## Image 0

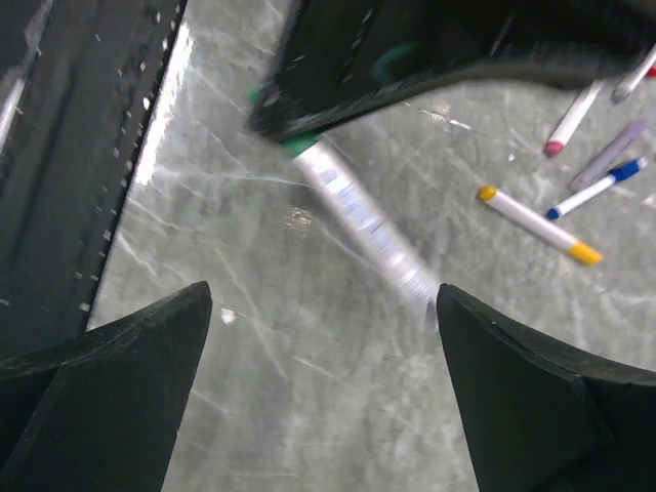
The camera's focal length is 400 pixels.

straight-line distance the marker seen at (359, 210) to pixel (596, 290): 29 cm.
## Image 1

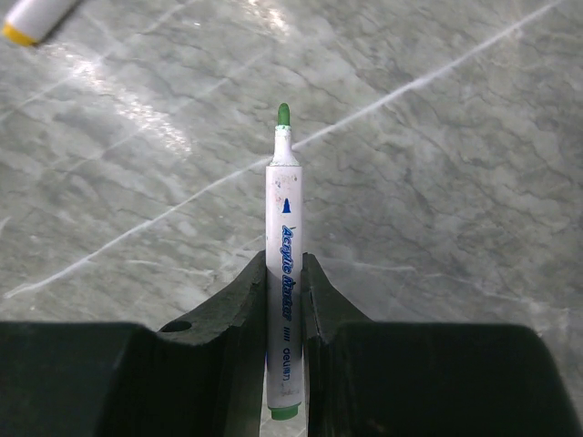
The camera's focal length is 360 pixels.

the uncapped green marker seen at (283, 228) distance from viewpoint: 11 cm.
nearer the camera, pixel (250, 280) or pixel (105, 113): Pixel (250, 280).
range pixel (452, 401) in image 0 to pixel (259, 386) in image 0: 14 cm.
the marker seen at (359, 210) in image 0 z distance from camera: 15 cm.
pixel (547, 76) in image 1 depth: 16 cm.
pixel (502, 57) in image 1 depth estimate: 15 cm.
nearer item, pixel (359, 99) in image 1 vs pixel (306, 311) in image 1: Pixel (306, 311) in image 1.
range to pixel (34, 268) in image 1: 19 cm.
